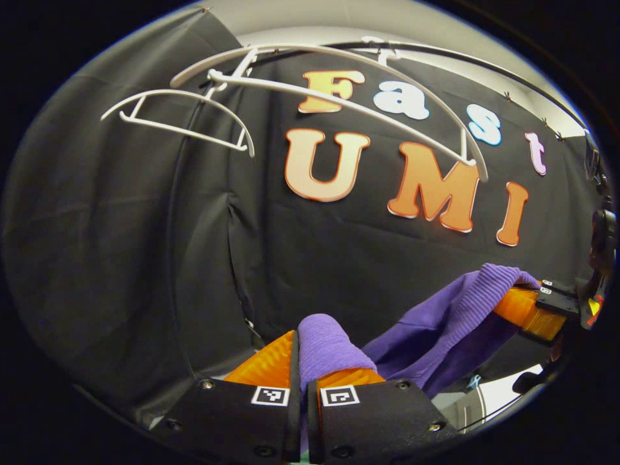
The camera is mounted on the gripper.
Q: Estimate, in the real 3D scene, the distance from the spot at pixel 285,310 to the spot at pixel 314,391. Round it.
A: 87 cm
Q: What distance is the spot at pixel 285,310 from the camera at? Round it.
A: 86 cm
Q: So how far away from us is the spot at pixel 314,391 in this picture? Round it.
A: 6 cm
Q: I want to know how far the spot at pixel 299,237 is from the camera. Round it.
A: 81 cm
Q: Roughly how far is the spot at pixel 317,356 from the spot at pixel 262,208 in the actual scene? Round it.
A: 82 cm
